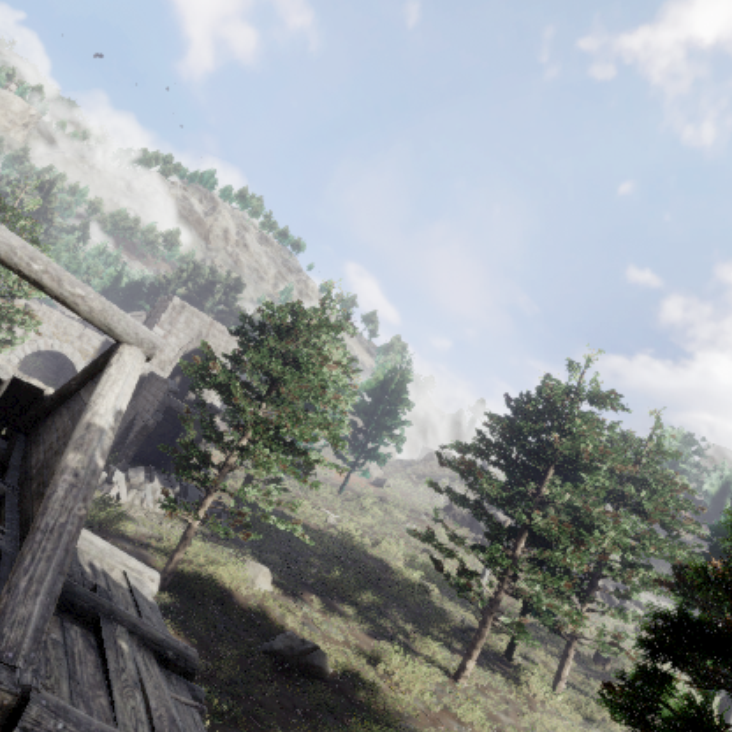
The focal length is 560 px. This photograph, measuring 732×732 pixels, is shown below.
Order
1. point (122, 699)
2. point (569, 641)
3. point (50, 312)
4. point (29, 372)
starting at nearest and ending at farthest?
1. point (122, 699)
2. point (569, 641)
3. point (50, 312)
4. point (29, 372)

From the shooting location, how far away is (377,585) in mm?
26910

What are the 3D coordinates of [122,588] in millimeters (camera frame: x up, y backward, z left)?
(-3013, -7827, 3383)

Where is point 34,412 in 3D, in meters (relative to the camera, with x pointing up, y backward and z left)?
(-0.86, -10.11, 6.24)

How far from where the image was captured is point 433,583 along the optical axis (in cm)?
3205

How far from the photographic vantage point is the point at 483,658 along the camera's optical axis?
24494 millimetres

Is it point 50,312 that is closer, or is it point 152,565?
point 152,565

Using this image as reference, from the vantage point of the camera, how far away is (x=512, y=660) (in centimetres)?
2505

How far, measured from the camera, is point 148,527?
66.7ft

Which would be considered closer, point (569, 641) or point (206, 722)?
point (206, 722)

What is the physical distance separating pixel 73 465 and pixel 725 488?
8412cm

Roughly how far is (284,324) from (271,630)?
8781mm

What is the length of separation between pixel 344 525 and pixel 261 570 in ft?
46.3

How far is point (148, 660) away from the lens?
20.5ft

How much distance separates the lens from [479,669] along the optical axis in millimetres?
23083

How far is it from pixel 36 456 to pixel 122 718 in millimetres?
4784

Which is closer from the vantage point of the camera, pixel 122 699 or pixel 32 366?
pixel 122 699

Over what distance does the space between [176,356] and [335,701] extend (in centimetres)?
2241

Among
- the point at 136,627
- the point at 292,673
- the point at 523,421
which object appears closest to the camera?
the point at 136,627

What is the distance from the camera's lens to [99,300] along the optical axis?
313 inches

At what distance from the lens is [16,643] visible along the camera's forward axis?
424cm

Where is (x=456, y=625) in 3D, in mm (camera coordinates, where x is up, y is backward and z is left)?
(-11134, -26832, -3726)

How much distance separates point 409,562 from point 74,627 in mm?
29276
